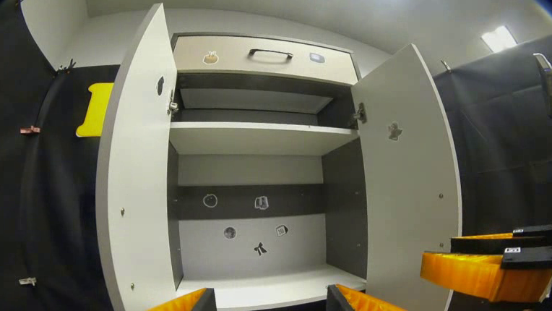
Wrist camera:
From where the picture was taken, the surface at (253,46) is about 0.605 m away.
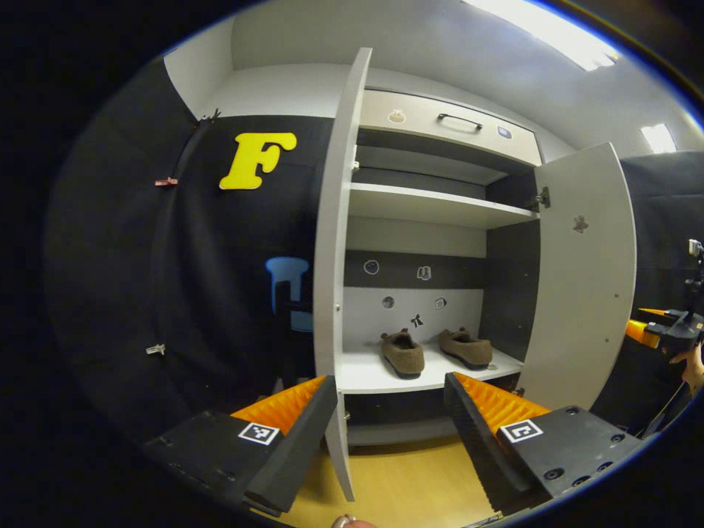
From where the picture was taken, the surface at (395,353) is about 0.514 m away.
